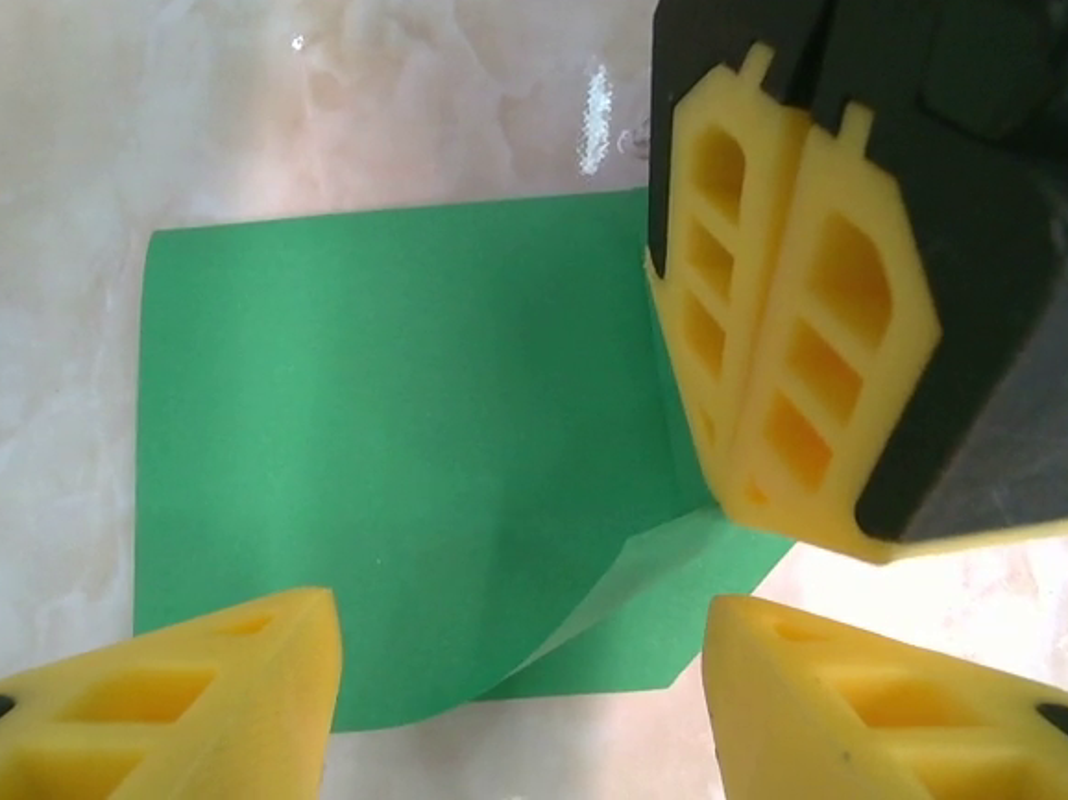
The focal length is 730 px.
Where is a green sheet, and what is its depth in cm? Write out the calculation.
Pixel: (412, 412)
Edge pixels: (425, 209), (470, 699)
Size in the image = sqrt((470 - 425)**2 + (699 - 209)**2) = 492 px
True size ~ 9.5 cm
Distance = focal length * true size / size in the image = 730 * 9.5 / 492 = 14.1 cm
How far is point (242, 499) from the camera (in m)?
0.141
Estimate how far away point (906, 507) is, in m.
0.061
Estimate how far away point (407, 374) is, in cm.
14.3
